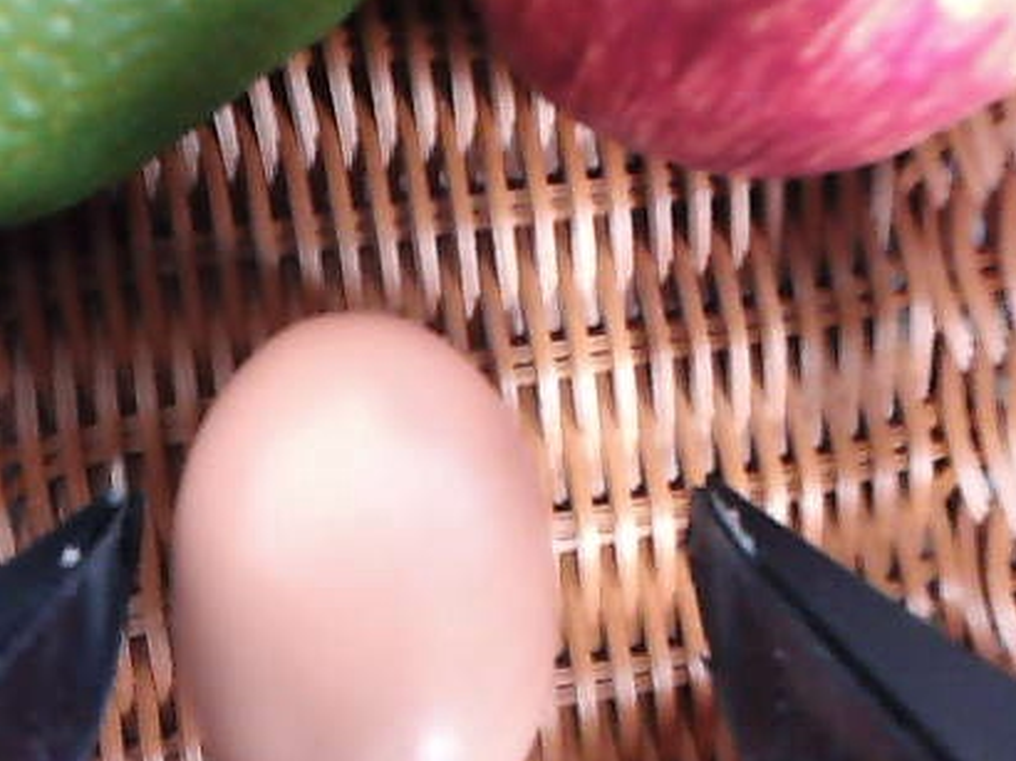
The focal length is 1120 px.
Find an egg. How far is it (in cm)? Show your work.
Pixel: (370, 596)
Opposite edges: (174, 580), (553, 580)
Apparent size = 553 − 174 = 379 px
Actual size ≈ 4.1 cm
Distance from the camera = focal length × actual size ÷ apparent size = 1120 × 4.1 ÷ 379 = 12.1 cm
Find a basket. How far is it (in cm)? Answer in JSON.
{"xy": [925, 350], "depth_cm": 15.2}
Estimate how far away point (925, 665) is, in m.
0.086
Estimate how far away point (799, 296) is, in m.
0.152
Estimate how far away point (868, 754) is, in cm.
8.5
